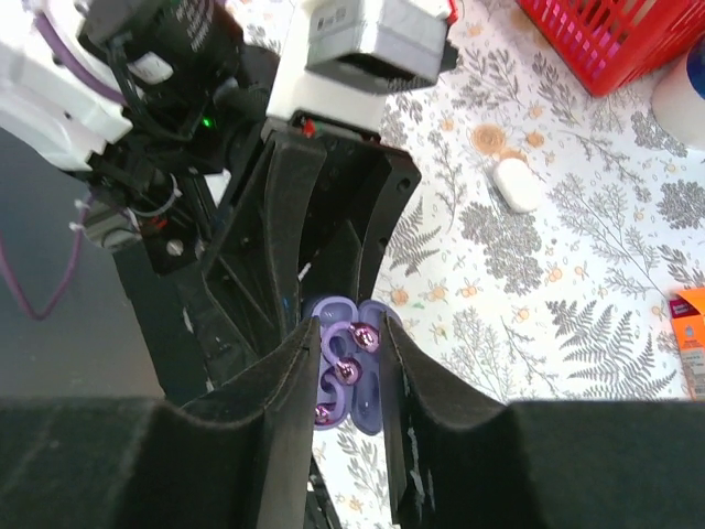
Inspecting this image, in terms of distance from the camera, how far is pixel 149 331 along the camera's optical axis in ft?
1.65

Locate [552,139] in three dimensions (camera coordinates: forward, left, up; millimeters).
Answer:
(516, -239, 156)

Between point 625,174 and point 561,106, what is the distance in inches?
4.39

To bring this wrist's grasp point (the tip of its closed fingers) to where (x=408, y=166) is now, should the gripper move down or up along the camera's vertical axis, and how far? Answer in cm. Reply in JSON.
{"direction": "up", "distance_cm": 6.9}

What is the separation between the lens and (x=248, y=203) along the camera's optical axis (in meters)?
0.19

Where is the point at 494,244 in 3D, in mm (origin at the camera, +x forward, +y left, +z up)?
(492, -161, 29)

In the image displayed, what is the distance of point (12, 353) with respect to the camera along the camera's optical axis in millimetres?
510

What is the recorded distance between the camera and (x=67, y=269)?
529mm

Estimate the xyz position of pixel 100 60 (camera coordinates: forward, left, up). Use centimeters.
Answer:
(23.2, 13.6, 11.3)

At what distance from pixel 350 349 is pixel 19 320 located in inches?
20.28

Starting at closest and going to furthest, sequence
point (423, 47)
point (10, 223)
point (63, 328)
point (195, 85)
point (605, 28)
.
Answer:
point (423, 47) → point (195, 85) → point (605, 28) → point (63, 328) → point (10, 223)

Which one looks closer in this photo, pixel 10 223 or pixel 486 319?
pixel 486 319

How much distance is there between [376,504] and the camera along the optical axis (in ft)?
1.45

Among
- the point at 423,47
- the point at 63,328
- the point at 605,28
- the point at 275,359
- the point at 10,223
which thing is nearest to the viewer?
the point at 275,359

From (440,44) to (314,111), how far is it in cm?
6.0

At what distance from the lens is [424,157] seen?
524 mm

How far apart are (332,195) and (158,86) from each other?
0.364 ft

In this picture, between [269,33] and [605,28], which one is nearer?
[605,28]

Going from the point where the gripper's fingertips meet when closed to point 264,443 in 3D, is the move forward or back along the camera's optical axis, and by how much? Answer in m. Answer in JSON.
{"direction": "back", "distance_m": 0.089}

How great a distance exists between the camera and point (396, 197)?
8.44 inches

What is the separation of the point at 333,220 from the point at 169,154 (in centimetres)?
13.8

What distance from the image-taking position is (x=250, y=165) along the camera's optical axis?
196 millimetres

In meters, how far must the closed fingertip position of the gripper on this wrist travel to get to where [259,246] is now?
0.08

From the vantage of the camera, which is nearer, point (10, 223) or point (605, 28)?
point (605, 28)

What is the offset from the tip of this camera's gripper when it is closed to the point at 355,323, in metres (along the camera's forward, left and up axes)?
(0.053, -0.002, -0.006)

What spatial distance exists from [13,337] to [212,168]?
40.7 centimetres

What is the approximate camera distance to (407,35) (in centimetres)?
15.3
